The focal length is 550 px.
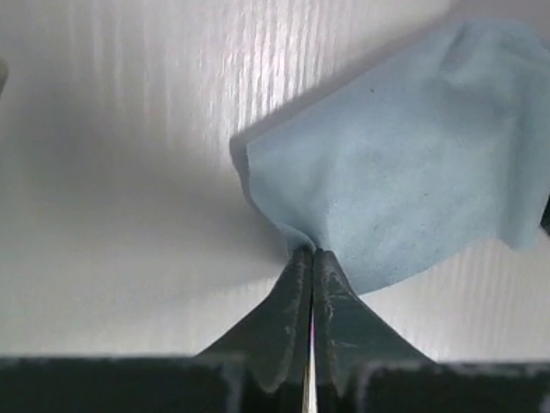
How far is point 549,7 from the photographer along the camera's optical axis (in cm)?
15.0

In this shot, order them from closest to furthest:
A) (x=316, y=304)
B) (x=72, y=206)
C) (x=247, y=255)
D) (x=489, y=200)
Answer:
(x=316, y=304), (x=72, y=206), (x=247, y=255), (x=489, y=200)

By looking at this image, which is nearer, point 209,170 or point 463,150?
point 209,170

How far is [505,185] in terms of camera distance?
0.543ft

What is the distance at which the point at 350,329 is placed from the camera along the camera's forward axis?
9.2 centimetres

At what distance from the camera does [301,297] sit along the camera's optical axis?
0.359 feet

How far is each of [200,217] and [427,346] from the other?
3.75 inches

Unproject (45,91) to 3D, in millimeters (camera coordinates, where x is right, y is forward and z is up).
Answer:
(-47, 115, 24)

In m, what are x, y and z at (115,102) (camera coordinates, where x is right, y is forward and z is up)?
(-0.034, 0.120, 0.023)

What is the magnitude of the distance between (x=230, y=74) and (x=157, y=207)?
0.04 metres

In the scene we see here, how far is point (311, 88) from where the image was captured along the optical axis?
0.13 meters

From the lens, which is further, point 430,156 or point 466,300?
point 466,300

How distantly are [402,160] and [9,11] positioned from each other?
0.10 meters

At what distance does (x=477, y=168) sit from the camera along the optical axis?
0.16 metres

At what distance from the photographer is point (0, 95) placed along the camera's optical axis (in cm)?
11.2

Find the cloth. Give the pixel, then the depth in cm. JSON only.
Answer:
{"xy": [427, 168], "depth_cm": 15.4}

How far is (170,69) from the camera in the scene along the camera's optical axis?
4.78 inches
